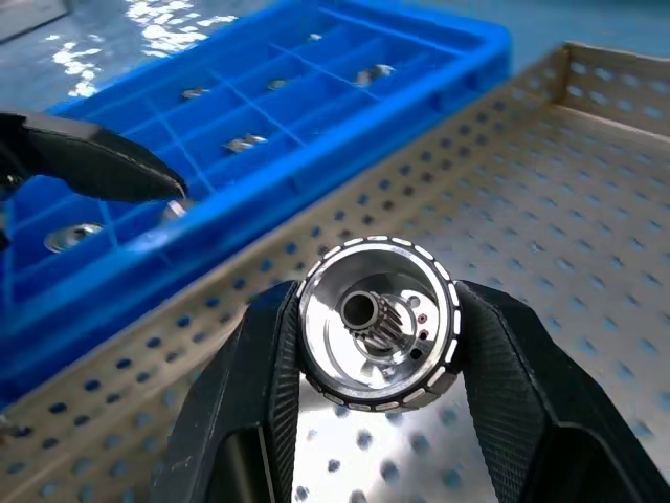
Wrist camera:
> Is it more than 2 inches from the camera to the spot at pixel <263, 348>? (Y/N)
Y
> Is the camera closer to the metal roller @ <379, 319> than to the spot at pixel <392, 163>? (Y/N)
Y
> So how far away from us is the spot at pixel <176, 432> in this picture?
It's 0.060 metres away.
